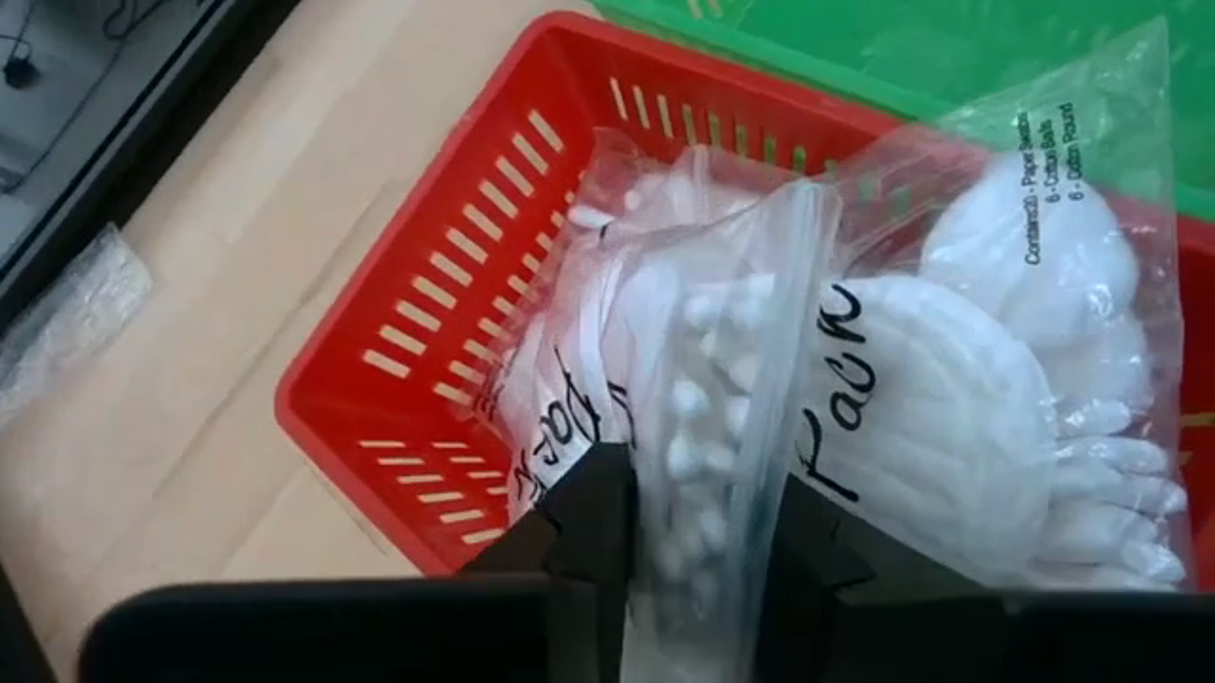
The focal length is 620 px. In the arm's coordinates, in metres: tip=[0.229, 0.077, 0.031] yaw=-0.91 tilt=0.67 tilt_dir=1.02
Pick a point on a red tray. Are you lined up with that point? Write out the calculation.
Red tray: pixel (428, 285)
Where the gripper would land if it went straight down: (669, 454)
Gap right in the picture ≈ -0.061 m
Gap up in the picture ≈ 0.044 m
Picture right, in the arm's axes = (cos(yaw), sin(yaw)) = (cos(-0.91), sin(-0.91)) = (0.614, -0.790)
Picture up, in the arm's axes = (-sin(yaw), cos(yaw)) = (0.790, 0.614)
Move = gap right × picture right + gap up × picture up = -0.061 × (0.614, -0.790) + 0.044 × (0.790, 0.614) = (-0.003, 0.075) m
New position = tip + move = (0.229, 0.077) + (-0.003, 0.075) = (0.226, 0.152) m
Length of the move = √((-0.003)² + 0.075²) = 0.075 m
Lined up (within 0.02 m)? 0.075 ≥ 0.02, so no
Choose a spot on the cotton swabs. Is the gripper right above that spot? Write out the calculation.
Cotton swabs: pixel (693, 387)
Where the gripper would land if it went straight down: (669, 454)
Gap right in the picture ≈ 0.009 m
Gap up in the picture ≈ 0.006 m
Picture right, in the arm's axes = (cos(yaw), sin(yaw)) = (cos(-0.91), sin(-0.91)) = (0.614, -0.790)
Picture up, in the arm's axes = (-sin(yaw), cos(yaw)) = (0.790, 0.614)
Move = gap right × picture right + gap up × picture up = 0.009 × (0.614, -0.790) + 0.006 × (0.790, 0.614) = (0.010, -0.003) m
New position = tip + move = (0.229, 0.077) + (0.010, -0.003) = (0.239, 0.074) m
Length of the move = √(0.010² + (-0.003)²) = 0.010 m
Lined up (within 0.02 m)? 0.010 < 0.02, so yes
